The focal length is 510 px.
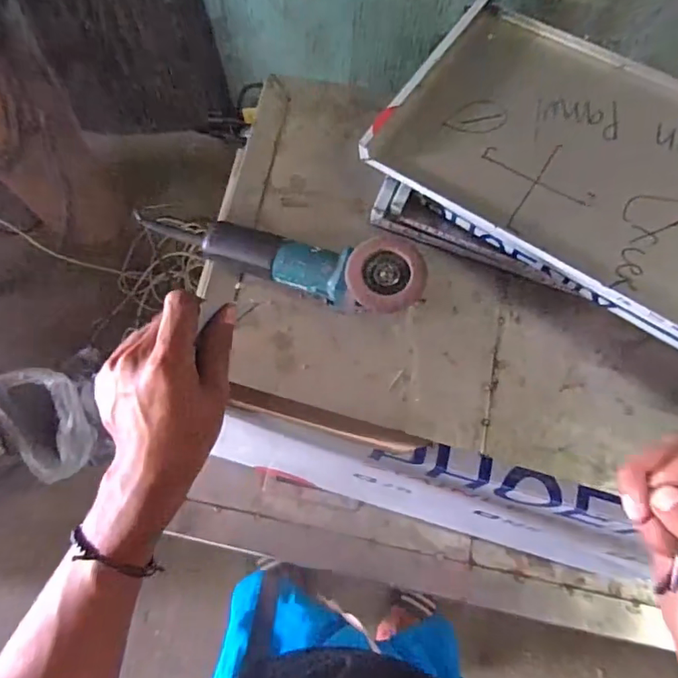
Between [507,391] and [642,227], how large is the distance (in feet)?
0.806

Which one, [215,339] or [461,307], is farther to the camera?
[461,307]

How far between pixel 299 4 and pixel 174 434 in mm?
1259

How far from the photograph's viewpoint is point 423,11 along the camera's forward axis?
1.152 meters

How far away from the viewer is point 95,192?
1.371 meters

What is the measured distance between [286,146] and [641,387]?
577mm

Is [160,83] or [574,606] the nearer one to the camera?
[574,606]

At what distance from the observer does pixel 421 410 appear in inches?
25.54

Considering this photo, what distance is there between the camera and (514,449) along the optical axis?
632mm

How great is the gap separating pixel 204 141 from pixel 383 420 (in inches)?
49.79

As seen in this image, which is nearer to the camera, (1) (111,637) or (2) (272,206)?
(1) (111,637)

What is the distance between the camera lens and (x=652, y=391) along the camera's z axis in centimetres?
67.2

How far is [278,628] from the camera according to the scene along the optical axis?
56.2 cm

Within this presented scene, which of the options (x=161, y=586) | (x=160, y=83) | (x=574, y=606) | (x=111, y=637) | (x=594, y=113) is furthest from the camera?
(x=160, y=83)

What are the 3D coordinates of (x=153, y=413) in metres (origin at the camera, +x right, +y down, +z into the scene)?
(-0.115, 0.046, 0.307)

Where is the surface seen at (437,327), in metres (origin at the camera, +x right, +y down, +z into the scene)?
(0.127, -0.014, 0.683)

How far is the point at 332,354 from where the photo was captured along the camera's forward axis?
66.8 cm

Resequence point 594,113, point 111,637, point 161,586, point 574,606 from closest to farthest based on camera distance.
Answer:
point 111,637 → point 574,606 → point 594,113 → point 161,586

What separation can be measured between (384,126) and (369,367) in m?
0.318

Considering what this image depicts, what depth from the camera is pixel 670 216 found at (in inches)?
24.75

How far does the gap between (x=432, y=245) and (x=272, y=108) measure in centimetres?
32.4

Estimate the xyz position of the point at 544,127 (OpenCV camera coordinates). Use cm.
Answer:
(25.9, -27.0, 67.7)

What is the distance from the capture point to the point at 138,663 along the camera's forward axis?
4.051 feet
